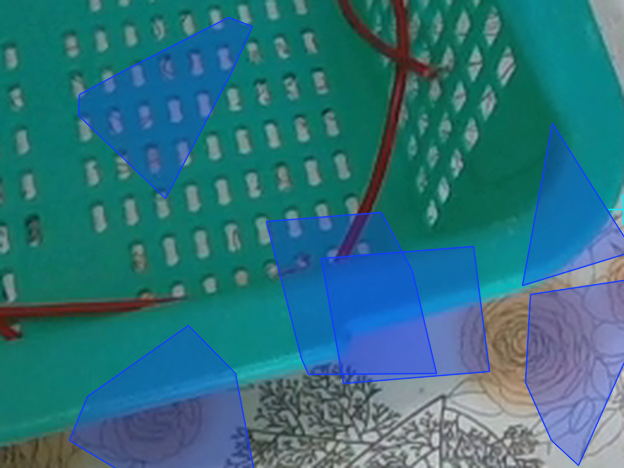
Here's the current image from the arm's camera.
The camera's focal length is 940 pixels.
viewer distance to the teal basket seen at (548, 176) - 17.1 centimeters
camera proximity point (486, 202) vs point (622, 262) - point (486, 202)
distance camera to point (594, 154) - 16.9 centimeters
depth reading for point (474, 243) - 16.4 centimeters
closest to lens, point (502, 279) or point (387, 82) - point (502, 279)
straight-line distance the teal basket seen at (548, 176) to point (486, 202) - 4.3 centimeters
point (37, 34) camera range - 31.6 centimeters
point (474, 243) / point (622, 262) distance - 12.4 centimeters
